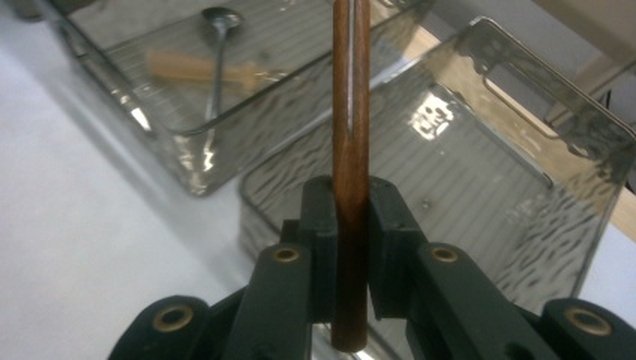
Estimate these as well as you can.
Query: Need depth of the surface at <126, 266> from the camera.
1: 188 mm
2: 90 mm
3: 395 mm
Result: 1: 188 mm
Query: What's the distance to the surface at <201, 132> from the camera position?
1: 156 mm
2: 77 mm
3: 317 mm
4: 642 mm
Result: 1: 156 mm
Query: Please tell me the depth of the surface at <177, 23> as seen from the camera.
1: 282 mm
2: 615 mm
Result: 1: 282 mm
